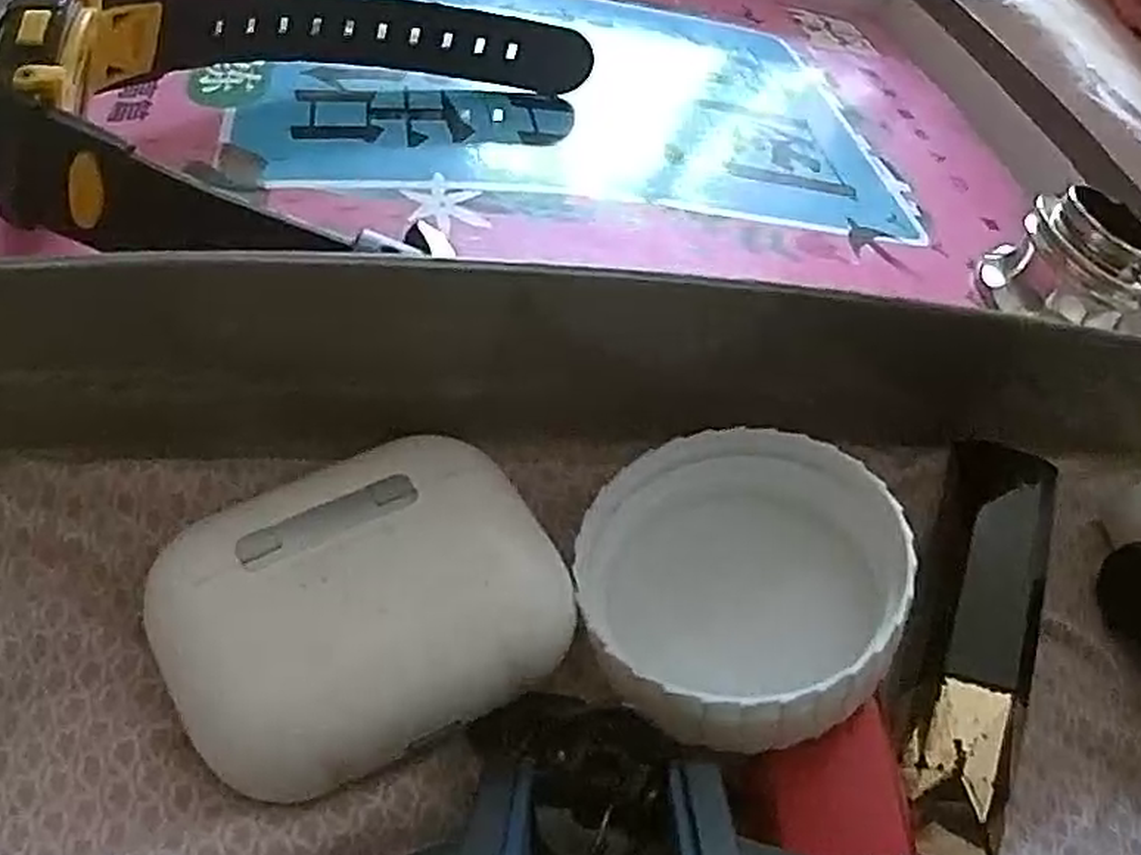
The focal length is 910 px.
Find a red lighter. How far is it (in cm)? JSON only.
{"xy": [830, 799], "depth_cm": 12.4}
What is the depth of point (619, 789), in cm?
11.6
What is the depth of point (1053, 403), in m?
0.17
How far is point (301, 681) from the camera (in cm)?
10.6
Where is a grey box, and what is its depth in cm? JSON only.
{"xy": [174, 354], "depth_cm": 11.4}
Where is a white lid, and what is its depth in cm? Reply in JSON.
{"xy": [740, 566], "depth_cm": 13.0}
